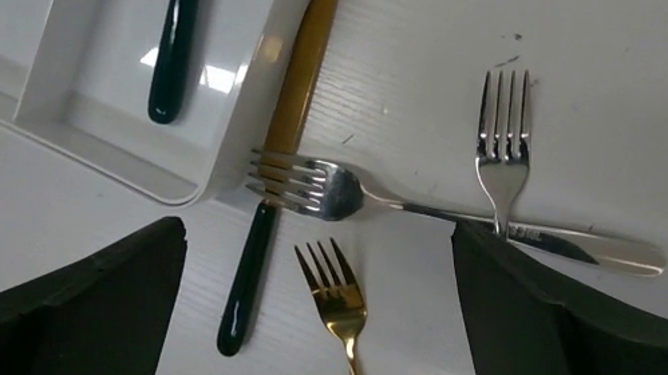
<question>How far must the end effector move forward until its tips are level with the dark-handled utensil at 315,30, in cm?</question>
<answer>About 12.7 cm</answer>
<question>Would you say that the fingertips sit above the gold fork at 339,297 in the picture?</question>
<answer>Yep</answer>
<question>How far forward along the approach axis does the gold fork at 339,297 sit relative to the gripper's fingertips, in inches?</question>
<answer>About 1.3 in</answer>
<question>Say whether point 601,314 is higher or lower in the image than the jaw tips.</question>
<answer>Lower</answer>
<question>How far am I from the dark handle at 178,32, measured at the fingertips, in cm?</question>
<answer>About 14.5 cm</answer>
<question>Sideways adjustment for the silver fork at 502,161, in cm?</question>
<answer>Right: 8.0 cm</answer>
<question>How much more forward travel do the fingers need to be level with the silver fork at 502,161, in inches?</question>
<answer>About 2.8 in</answer>
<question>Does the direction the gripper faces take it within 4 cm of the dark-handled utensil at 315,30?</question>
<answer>Yep</answer>
